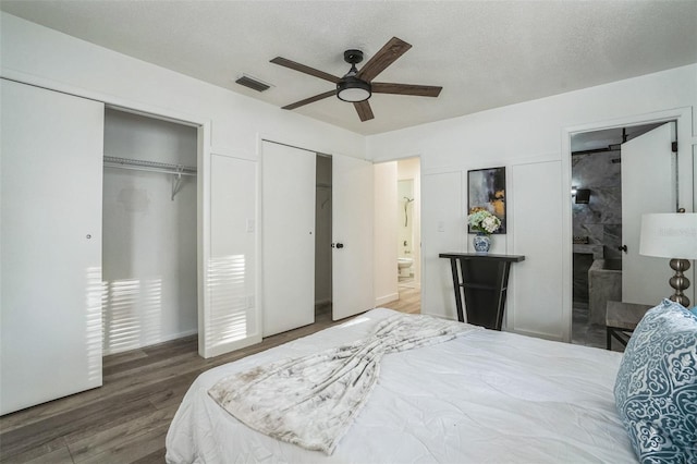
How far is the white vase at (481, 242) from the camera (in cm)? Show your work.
Edges: (482, 233), (482, 253)
Real span ~ 23.2 cm
Apparent span = 253 - 233 = 20 px
Focal length ~ 330 px
Distance = focal length * real span / apparent span = 330 * 23.2 / 20 = 382.8 cm
